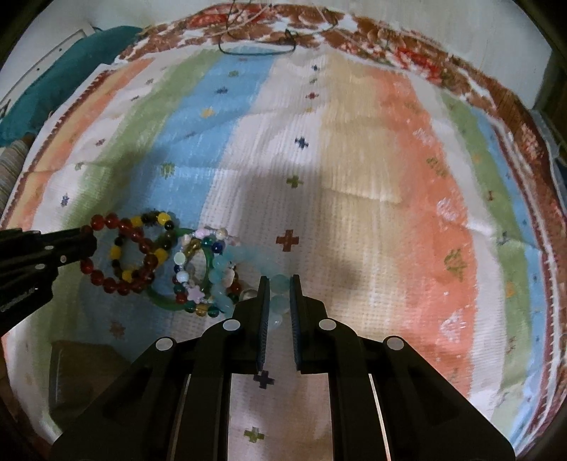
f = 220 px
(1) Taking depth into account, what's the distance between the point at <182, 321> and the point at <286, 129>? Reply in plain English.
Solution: Estimated: 227 mm.
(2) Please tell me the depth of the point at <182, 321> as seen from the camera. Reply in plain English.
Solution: The point at <182, 321> sits about 156 mm away.
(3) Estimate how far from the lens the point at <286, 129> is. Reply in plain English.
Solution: Roughly 236 mm from the viewpoint.
